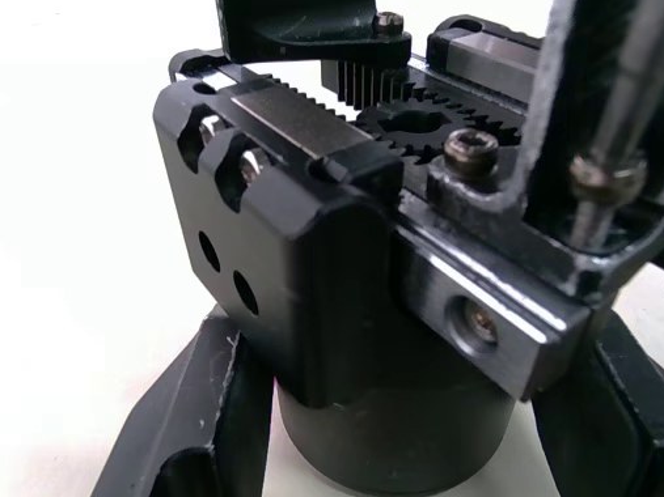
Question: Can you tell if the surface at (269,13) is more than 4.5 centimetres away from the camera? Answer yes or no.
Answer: Yes.

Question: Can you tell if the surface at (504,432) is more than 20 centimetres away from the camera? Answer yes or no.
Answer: No.

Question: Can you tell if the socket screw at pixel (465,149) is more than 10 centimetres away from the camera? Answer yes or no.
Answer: No.

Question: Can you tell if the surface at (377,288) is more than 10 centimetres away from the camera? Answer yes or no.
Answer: No.

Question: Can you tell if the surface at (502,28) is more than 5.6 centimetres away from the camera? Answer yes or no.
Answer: Yes.

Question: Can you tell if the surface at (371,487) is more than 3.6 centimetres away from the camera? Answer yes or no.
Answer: Yes.

